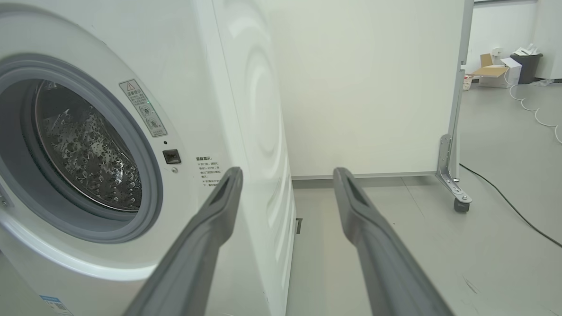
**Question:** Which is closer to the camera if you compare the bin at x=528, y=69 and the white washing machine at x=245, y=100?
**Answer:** the white washing machine

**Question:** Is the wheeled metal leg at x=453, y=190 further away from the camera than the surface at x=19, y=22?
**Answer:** yes

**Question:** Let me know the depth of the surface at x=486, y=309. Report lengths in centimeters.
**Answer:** about 49.7 cm

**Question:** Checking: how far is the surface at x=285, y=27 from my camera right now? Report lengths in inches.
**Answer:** about 31.3 in

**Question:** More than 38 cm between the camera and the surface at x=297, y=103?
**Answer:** yes

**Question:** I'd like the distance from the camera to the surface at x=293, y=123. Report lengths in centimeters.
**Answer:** about 92.2 cm

